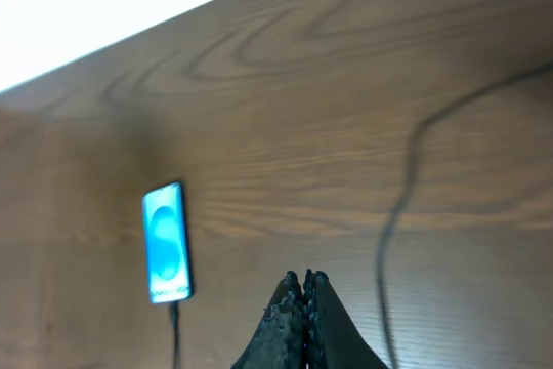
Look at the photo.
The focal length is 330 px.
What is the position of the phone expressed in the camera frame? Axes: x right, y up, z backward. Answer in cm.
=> (-18.1, -2.9, -46.4)
